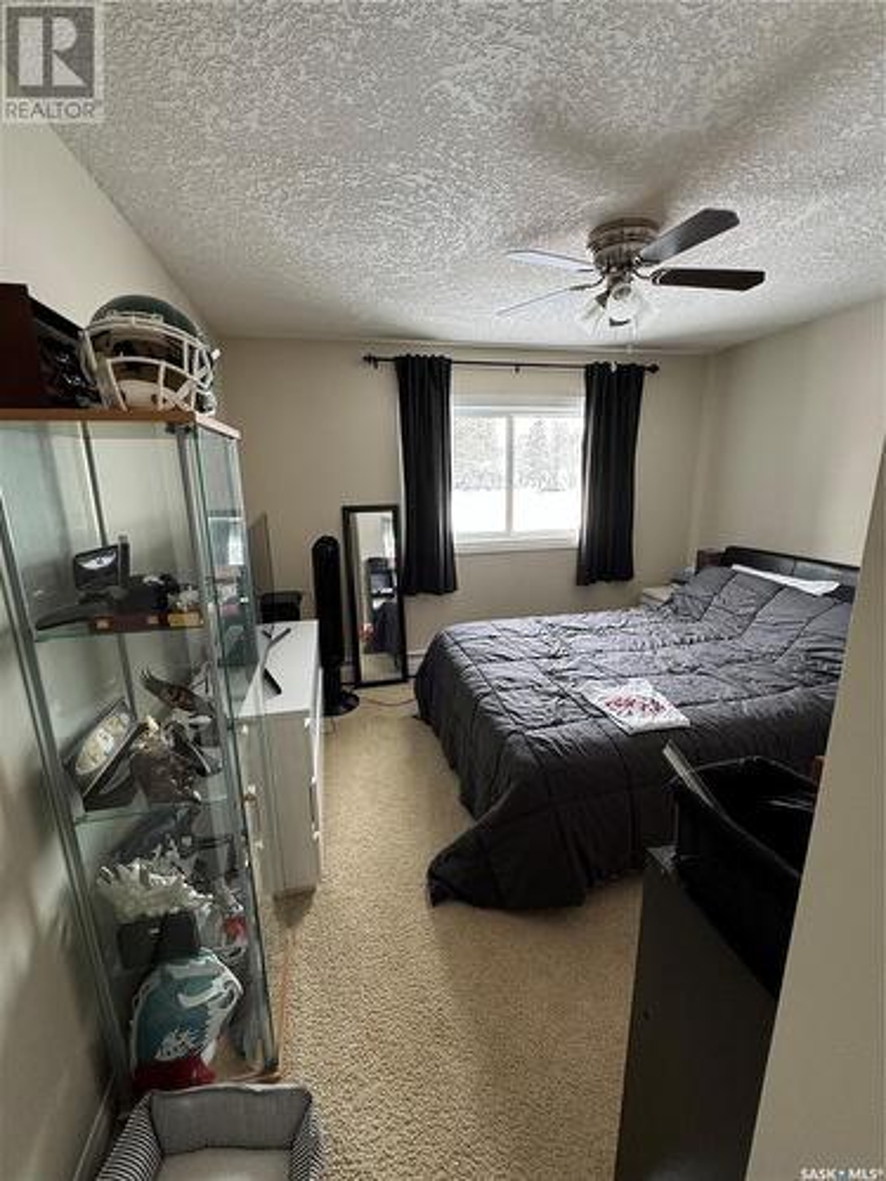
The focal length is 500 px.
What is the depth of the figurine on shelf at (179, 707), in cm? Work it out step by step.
Edges: (140, 674), (217, 733)
Real size ≈ 23.9 cm
Apparent size = √((217 - 140)² + (733 - 674)²) = 97 px
Distance = focal length · real size / apparent size = 500 · 23.9 / 97 = 123.2 cm
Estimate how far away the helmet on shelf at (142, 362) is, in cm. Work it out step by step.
Edges: (81, 352), (219, 352)
Real size ≈ 26.9 cm
Apparent size = 219 - 81 = 138 px
Distance = focal length · real size / apparent size = 500 · 26.9 / 138 = 97.5 cm
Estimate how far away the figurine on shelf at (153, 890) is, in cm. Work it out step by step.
Edges: (103, 898), (211, 897)
Real size ≈ 26.4 cm
Apparent size = √((211 - 103)² + (898 - 897)²) = 108 px
Distance = focal length · real size / apparent size = 500 · 26.4 / 108 = 122.2 cm
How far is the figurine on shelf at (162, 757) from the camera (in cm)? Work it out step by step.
Edges: (143, 721), (198, 801)
Real size ≈ 23.4 cm
Apparent size = √((198 - 143)² + (801 - 721)²) = 97 px
Distance = focal length · real size / apparent size = 500 · 23.4 / 97 = 120.6 cm
